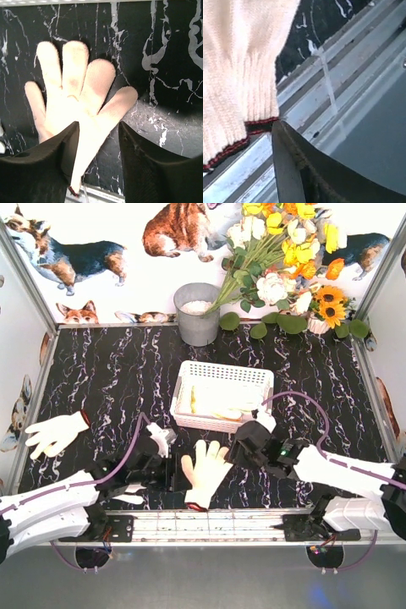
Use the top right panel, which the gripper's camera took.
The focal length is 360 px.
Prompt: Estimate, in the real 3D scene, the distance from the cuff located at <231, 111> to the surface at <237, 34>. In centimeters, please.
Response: The straight-line distance between the cuff located at <231, 111> and the surface at <237, 34> is 4.0 centimeters.

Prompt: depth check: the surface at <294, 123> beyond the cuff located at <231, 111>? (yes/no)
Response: Yes.

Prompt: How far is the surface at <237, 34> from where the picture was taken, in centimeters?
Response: From the lens, the surface at <237, 34> is about 18.2 centimeters away.

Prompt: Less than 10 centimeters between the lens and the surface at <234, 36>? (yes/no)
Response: No.

